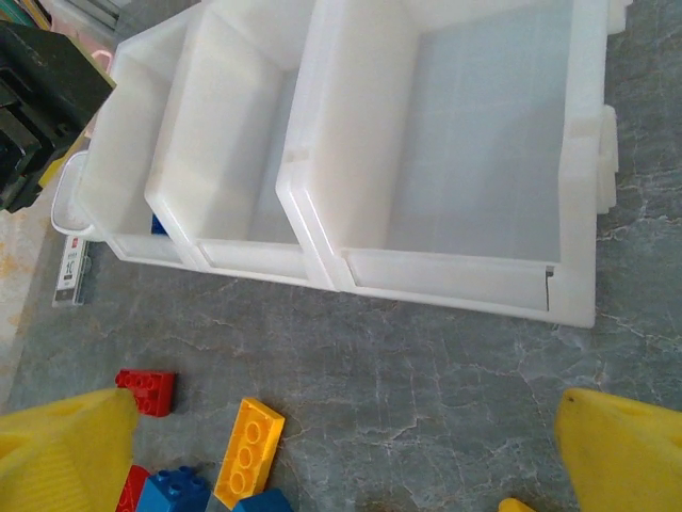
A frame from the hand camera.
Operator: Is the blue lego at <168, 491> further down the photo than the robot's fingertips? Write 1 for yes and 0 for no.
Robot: 1.
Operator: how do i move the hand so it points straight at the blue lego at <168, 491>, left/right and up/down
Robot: You'd go 11.5 centimeters to the left and 18.5 centimeters down.
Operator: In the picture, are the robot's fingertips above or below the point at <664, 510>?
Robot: In the picture, the robot's fingertips are above the point at <664, 510>.
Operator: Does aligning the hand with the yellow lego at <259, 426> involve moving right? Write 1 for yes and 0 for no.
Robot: 0
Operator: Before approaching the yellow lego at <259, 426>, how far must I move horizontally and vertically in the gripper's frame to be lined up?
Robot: The in-plane displacement from the gripper axis to the yellow lego at <259, 426> amounts to 5.4 centimeters to the left and 13.7 centimeters down.
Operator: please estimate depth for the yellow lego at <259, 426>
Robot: 25.7 centimeters.
